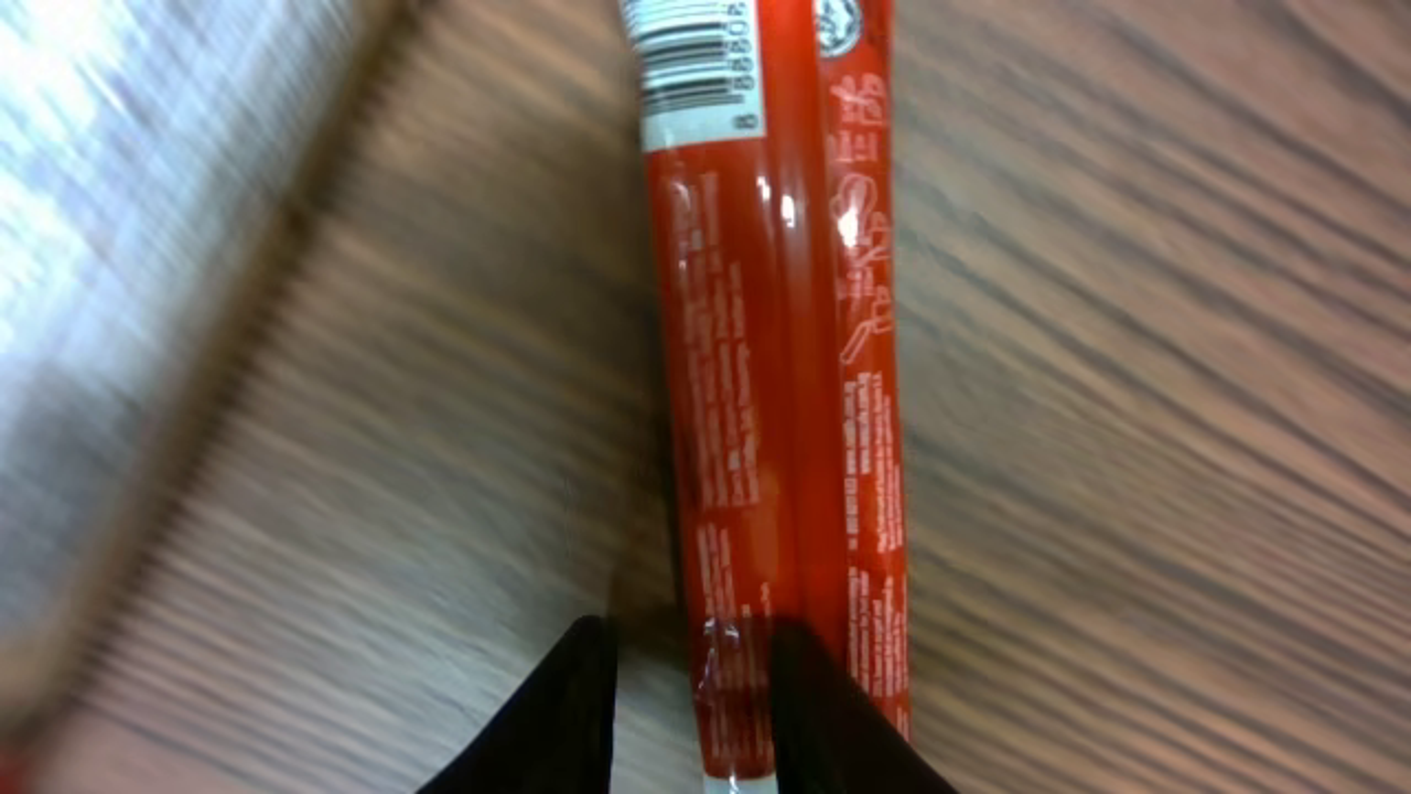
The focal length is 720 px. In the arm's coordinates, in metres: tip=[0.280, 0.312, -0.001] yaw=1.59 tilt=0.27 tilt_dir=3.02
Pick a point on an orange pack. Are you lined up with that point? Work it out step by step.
Orange pack: pixel (766, 142)
Spot straight below the gripper: (697, 657)
Gap right in the picture ≈ 0.007 m
Gap up in the picture ≈ 0.065 m
Picture right, in the arm's axes = (cos(yaw), sin(yaw)) = (cos(1.59), sin(1.59)) = (-0.019, 1.000)
Picture up, in the arm's axes = (-sin(yaw), cos(yaw)) = (-1.000, -0.019)
Move = gap right × picture right + gap up × picture up = 0.007 × (-0.019, 1.000) + 0.065 × (-1.000, -0.019) = (-0.065, 0.006) m
New position = tip + move = (0.280, 0.312) + (-0.065, 0.006) = (0.215, 0.318) m
Length of the move = √((-0.065)² + 0.006²) = 0.065 m
Lined up (within 0.02 m)? 0.065 ≥ 0.02, so no
